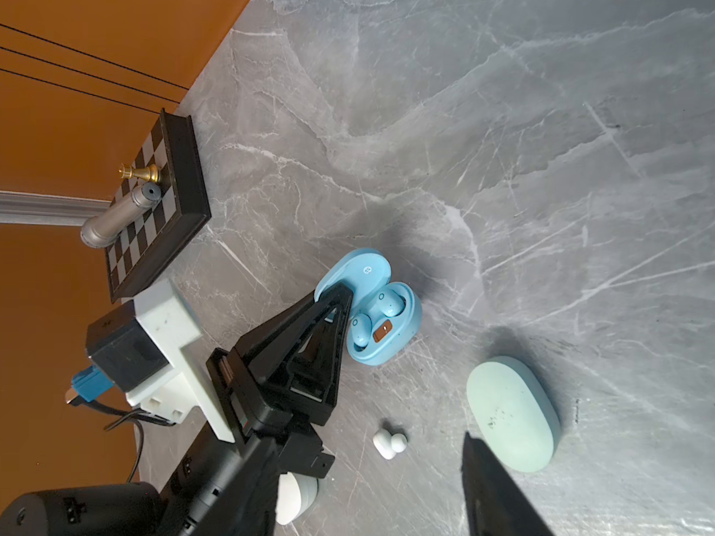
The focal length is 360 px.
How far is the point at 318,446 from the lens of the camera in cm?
23.4

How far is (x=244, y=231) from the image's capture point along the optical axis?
1.447 ft

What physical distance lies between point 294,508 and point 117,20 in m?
0.55

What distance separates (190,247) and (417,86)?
403 millimetres

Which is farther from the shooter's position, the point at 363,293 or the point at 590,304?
the point at 363,293

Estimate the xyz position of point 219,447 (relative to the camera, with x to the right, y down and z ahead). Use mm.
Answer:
(-84, 102, 230)

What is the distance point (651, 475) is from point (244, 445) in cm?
22.0

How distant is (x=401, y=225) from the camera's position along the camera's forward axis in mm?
288

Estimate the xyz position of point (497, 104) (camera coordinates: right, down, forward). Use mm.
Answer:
(93, -101, 234)

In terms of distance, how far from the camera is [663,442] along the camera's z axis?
183 millimetres

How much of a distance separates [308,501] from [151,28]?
55.0 centimetres

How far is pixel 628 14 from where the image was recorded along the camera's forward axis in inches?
7.27

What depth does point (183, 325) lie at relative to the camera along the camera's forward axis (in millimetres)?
196

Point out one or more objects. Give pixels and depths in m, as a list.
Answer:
- mint case (511, 412): 0.207 m
- open pale blue case (371, 355): 0.239 m

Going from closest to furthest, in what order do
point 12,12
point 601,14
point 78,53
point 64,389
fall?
1. point 601,14
2. point 12,12
3. point 78,53
4. point 64,389

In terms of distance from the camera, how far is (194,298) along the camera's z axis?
1.751ft

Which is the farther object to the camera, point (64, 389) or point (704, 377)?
point (64, 389)

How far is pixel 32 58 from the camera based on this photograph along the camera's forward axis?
46.8cm
